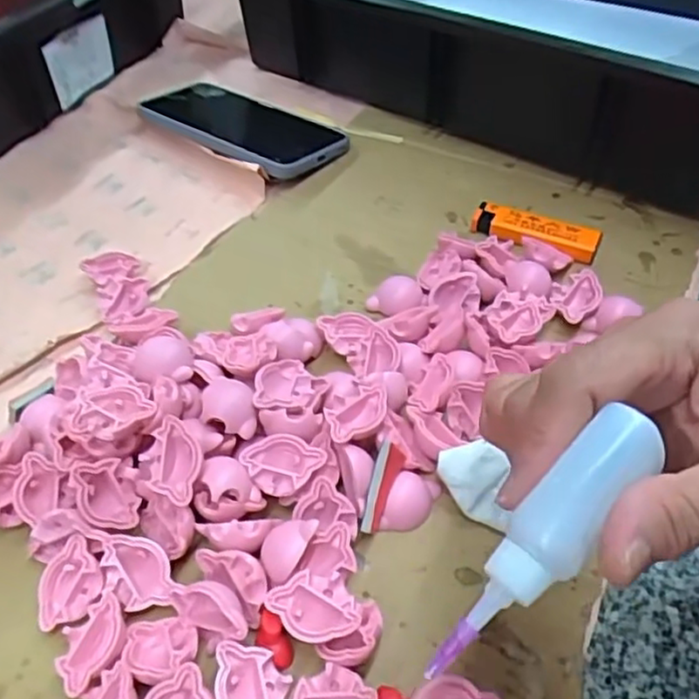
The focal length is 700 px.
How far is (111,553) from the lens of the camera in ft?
0.978

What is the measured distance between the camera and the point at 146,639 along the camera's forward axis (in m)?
0.285

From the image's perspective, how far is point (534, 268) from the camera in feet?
1.361

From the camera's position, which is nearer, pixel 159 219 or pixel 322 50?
pixel 159 219

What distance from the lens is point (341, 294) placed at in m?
0.425

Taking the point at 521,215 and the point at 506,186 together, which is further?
the point at 506,186

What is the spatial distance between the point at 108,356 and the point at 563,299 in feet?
0.843

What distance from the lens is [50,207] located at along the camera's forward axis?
1.615ft

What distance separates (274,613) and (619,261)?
307 mm

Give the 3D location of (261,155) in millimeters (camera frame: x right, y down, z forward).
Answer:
(-60, -133, 479)

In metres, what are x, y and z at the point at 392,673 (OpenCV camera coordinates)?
(0.017, 0.131, 0.282)

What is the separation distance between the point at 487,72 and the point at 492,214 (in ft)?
0.294

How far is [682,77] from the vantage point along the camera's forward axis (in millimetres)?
409

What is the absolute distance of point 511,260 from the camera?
1.383ft

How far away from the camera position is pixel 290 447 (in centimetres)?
32.5

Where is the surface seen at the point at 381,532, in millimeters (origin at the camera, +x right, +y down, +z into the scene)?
(15, 84, 321)

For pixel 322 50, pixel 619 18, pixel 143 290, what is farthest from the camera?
pixel 619 18

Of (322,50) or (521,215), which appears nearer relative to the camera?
(521,215)

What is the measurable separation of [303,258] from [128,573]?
0.731 feet

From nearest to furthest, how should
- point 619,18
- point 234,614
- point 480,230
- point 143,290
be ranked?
point 234,614 < point 143,290 < point 480,230 < point 619,18

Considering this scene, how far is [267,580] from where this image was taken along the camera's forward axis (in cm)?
28.7

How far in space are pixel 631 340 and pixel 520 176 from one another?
32.6cm

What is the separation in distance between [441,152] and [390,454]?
29.4 cm
